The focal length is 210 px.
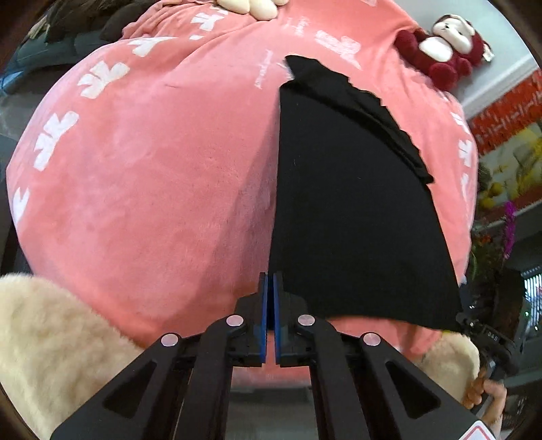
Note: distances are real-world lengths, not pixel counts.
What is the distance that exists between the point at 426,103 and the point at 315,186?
33.15 inches

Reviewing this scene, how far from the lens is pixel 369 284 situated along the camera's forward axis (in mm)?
230

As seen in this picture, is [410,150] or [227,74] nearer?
[227,74]

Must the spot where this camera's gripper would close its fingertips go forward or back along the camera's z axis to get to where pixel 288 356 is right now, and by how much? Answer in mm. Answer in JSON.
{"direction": "back", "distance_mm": 66}

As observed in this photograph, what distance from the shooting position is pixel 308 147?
26.0cm

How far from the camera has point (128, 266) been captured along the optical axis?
0.17 m

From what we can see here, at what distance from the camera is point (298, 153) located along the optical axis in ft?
0.82

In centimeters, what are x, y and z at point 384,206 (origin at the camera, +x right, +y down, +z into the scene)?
(16.8, -3.1, 28.2)

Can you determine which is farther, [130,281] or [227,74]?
[227,74]

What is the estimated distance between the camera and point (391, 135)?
14.08 inches

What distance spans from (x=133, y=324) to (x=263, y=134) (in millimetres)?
277

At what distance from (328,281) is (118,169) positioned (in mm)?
274

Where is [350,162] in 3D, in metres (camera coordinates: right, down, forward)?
(0.114, -0.095, 0.282)

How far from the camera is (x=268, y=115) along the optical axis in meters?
0.28

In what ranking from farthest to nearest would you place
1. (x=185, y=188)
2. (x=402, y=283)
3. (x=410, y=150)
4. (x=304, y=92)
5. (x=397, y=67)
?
(x=397, y=67), (x=410, y=150), (x=304, y=92), (x=402, y=283), (x=185, y=188)

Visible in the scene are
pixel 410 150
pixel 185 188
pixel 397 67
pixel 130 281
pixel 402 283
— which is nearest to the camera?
pixel 130 281

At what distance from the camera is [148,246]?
18.8 cm

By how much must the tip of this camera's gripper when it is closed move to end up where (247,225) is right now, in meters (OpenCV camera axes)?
(-0.027, -0.037, 0.095)

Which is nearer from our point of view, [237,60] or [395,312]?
[395,312]

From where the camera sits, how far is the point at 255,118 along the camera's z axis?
269 mm

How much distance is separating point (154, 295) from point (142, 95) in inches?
12.26

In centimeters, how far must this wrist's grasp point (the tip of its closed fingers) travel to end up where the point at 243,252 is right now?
9.2

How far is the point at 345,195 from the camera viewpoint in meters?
0.25

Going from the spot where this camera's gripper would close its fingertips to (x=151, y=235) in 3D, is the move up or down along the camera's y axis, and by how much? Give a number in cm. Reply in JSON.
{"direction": "up", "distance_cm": 2.7}

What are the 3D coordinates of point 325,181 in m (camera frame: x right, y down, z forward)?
(0.066, -0.056, 0.248)

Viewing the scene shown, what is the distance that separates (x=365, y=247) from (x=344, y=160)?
12.7 cm

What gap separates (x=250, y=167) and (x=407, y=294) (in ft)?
0.95
